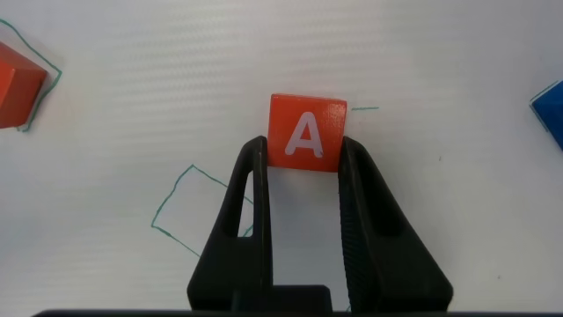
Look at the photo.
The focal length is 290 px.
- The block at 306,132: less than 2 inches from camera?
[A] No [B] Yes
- [A] No
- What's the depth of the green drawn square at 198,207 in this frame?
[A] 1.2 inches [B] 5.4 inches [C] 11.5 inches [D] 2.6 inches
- [B] 5.4 inches
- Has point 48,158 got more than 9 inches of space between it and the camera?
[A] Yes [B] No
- [B] No
